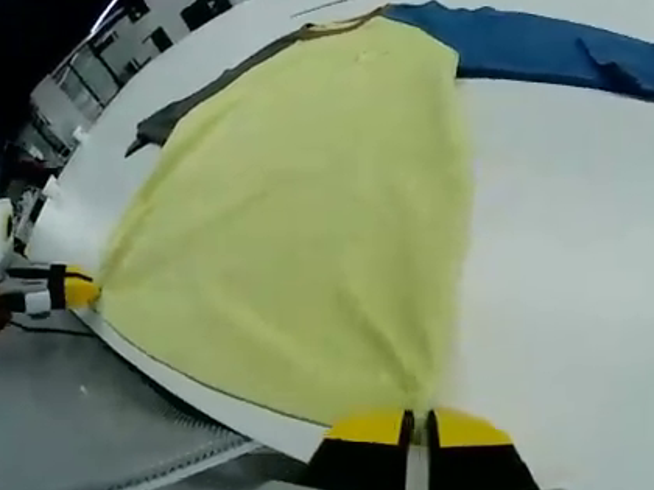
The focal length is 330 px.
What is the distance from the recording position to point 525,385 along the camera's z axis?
9.9 centimetres

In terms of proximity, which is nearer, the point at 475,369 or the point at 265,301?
the point at 475,369

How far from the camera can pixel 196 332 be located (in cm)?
19.4

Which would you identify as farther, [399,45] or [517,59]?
[399,45]

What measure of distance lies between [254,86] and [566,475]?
413 mm

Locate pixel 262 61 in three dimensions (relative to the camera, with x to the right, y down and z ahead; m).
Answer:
(-0.102, -0.245, 0.394)

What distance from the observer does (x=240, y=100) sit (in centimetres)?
33.4

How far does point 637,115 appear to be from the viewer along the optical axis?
12.4cm

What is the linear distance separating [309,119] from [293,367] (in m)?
0.186

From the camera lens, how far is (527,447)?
0.285 feet

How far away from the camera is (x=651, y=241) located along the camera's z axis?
94 mm

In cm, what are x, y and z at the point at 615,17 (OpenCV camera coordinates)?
(27.6, -25.3, 17.9)

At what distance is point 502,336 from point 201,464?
161 millimetres

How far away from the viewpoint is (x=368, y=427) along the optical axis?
9.1cm

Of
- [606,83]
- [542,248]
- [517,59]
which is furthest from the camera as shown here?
[517,59]

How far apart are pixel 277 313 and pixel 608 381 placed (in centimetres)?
15.7

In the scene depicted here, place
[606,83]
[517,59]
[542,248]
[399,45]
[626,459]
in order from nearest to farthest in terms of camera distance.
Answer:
[626,459], [542,248], [606,83], [517,59], [399,45]

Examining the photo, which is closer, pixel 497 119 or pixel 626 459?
pixel 626 459

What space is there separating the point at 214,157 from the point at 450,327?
25.8 cm

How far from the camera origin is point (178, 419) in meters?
0.177

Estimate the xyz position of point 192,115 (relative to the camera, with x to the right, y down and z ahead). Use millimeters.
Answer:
(-180, -160, 373)

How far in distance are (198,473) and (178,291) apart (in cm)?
12.6

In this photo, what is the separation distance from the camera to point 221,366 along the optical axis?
173 millimetres
